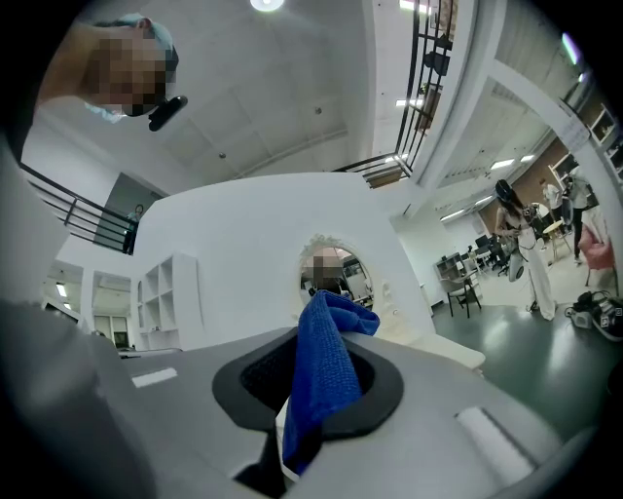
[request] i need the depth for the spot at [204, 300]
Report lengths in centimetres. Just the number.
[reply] 112
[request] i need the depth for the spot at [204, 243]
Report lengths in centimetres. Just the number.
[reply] 129
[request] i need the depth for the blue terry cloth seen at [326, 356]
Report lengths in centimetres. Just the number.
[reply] 6
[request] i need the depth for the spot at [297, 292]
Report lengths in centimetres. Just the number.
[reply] 91
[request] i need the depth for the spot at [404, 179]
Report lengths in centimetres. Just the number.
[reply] 270
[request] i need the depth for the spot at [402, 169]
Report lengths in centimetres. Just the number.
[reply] 281
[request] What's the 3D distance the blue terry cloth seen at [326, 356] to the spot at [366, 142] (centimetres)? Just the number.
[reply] 541
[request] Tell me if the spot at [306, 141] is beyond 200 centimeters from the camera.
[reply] Yes.
